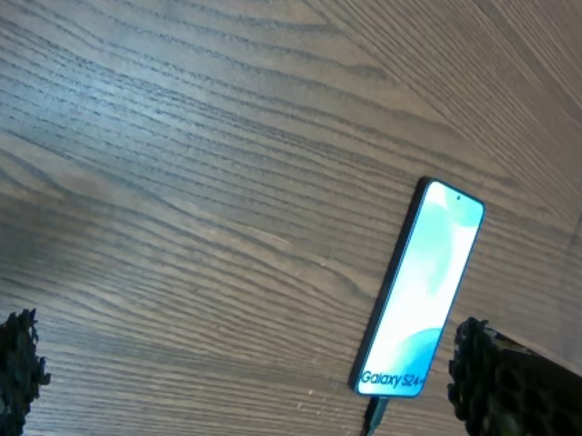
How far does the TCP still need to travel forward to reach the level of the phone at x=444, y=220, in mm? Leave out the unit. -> 203
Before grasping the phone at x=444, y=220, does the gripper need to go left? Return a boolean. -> false
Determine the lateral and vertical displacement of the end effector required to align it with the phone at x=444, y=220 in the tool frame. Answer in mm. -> right by 137, down by 86
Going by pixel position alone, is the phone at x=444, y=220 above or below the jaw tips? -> above
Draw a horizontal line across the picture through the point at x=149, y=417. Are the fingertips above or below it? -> above
